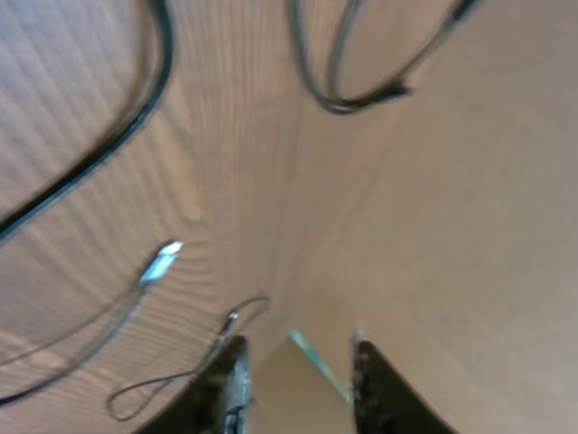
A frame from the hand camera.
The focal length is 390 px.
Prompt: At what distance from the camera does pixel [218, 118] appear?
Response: 20.3 cm

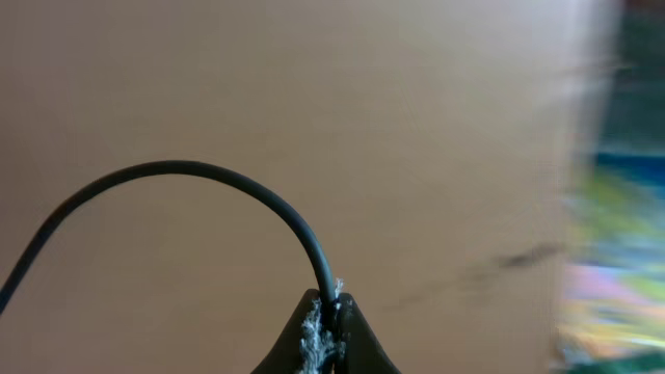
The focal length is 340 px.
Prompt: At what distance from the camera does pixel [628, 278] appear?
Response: 109.4 cm

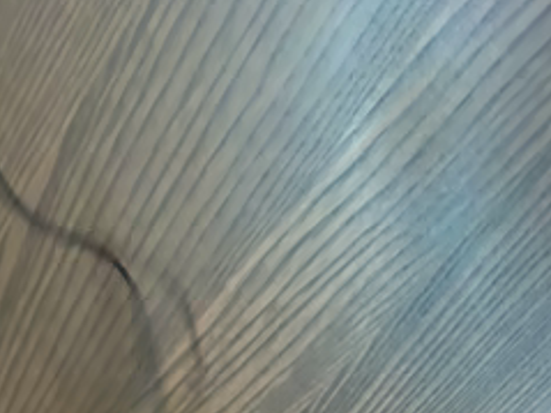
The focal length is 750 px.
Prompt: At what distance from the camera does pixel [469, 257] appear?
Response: 35.3 cm

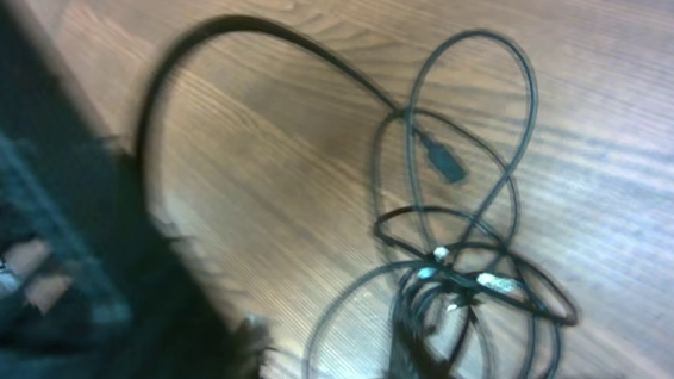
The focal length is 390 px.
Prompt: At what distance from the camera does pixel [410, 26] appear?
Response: 35.0 cm

